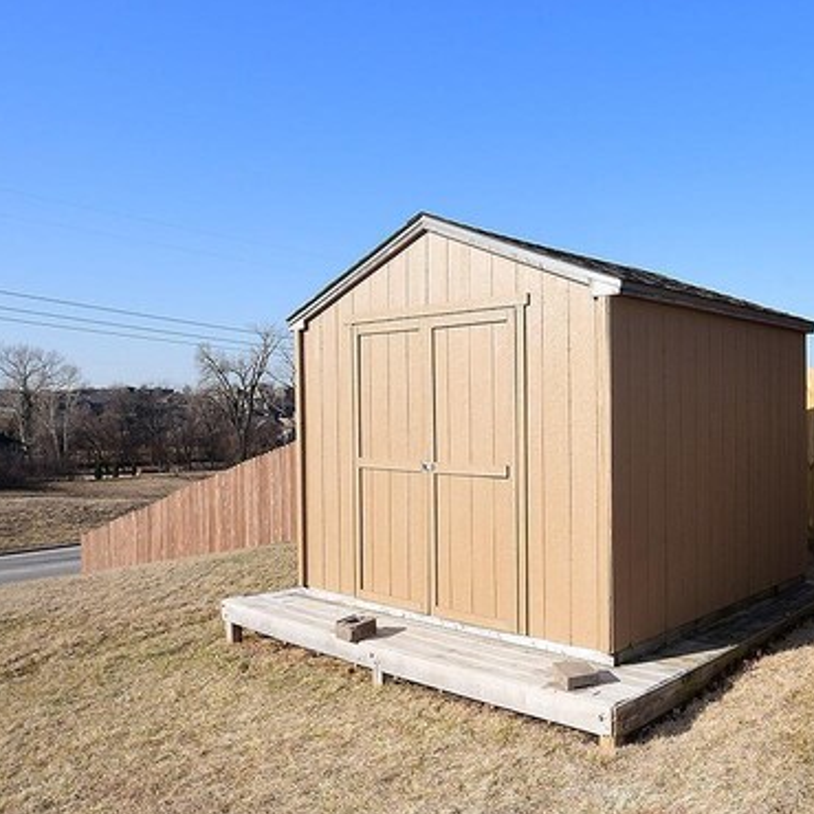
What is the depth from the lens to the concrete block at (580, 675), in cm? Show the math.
Edges: (552, 672), (607, 672)
Physical size across the view ~ 29.7 cm
Size in pixels = 607 - 552 = 55 px
Focal length ~ 740 px
Distance from the camera = focal length * physical size / size in pixels = 740 * 29.7 / 55 = 399.6 cm
